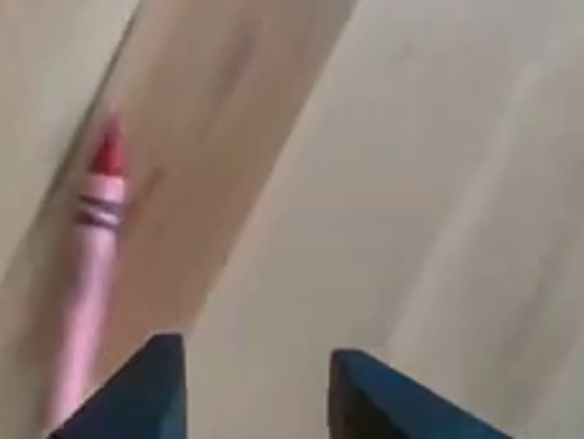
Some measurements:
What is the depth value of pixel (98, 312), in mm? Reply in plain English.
The camera sees pixel (98, 312) at a depth of 189 mm.
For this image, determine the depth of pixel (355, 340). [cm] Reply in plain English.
Relative to the camera, pixel (355, 340) sits at a depth of 20.3 cm.
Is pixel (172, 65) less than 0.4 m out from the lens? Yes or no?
yes
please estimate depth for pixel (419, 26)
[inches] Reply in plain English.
Measured from the camera, pixel (419, 26) is 7.9 in away.
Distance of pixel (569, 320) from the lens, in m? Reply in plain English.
The distance between the lens and pixel (569, 320) is 0.215 m.
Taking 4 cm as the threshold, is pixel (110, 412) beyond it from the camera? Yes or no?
yes
